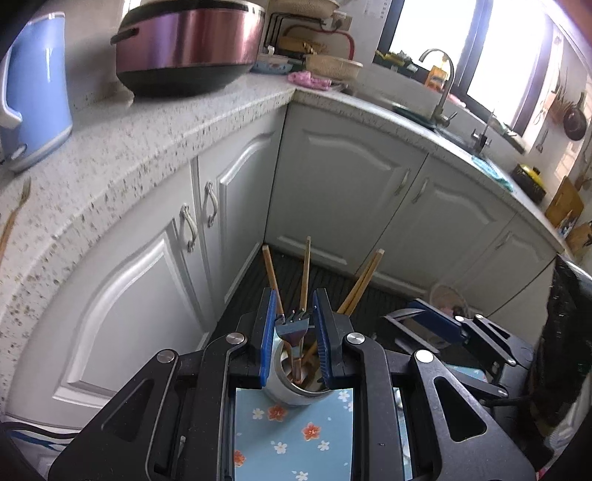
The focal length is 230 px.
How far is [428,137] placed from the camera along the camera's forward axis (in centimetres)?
52.4

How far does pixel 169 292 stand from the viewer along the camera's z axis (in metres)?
0.37

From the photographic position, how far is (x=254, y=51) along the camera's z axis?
1.107 ft

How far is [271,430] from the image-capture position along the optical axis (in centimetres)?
25.0

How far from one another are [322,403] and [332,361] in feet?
1.01

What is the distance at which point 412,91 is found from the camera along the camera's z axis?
84.3 cm

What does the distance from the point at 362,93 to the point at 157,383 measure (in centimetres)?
122.9

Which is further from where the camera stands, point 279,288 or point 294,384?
point 279,288

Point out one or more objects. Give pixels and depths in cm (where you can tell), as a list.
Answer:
- speckled counter (147, 125): 24.2 cm
- purple rice cooker (188, 44)
- blue kettle (33, 88)
- cup (285, 388): 21.1 cm

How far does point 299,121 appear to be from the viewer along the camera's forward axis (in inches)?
25.11

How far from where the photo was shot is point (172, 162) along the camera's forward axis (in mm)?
231

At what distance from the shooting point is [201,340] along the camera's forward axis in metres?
0.65

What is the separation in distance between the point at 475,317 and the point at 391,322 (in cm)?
9.1

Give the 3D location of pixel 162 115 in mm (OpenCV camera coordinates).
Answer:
(-204, -198, 273)

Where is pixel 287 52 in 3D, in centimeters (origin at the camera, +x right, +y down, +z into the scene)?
(-2.4, -83.6, 74.8)

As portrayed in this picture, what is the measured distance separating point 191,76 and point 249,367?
17.68 inches

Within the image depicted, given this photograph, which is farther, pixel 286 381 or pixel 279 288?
pixel 279 288

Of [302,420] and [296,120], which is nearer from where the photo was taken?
[302,420]
